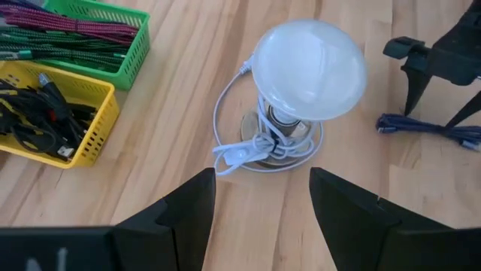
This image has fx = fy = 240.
Find the gripper displacement, left-right and up-down in the camera view, that aligns it with the lamp @ [308, 68]. A rough figure will do. Spell it out.
right by four centimetres, up by four centimetres
How far away from the viewer does the lamp @ [308, 68] sit? A rough figure will do. Spell it out.
nineteen centimetres
